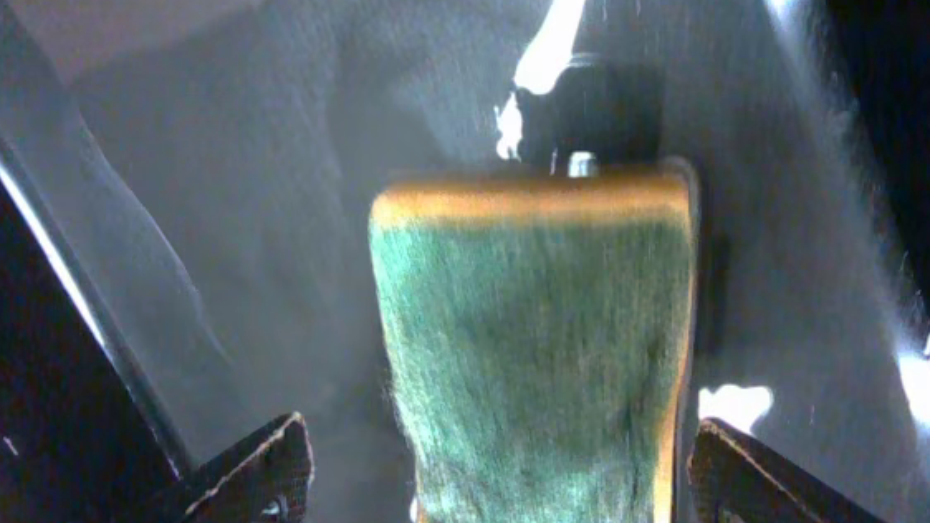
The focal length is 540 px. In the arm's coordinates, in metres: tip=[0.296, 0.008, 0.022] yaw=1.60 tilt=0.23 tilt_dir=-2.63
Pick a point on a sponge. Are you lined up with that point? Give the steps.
Sponge: pixel (536, 333)
Where the gripper would land: (499, 433)
Error right in the image ~ 0.007 m
Error up in the image ~ 0.021 m
Image right, in the arm's axes = (cos(yaw), sin(yaw)) = (cos(1.60), sin(1.60)) = (-0.029, 1.000)
Image up, in the arm's axes = (-sin(yaw), cos(yaw)) = (-1.000, -0.029)
Move = error right * image right + error up * image up = 0.007 * (-0.029, 1.000) + 0.021 * (-1.000, -0.029) = (-0.021, 0.006) m
New position = tip + move = (0.296, 0.008) + (-0.021, 0.006) = (0.275, 0.014) m
Length of the move = sqrt((-0.021)**2 + 0.006**2) = 0.022 m
Lined up (within 0.02 m)? 0.022 >= 0.02, so no
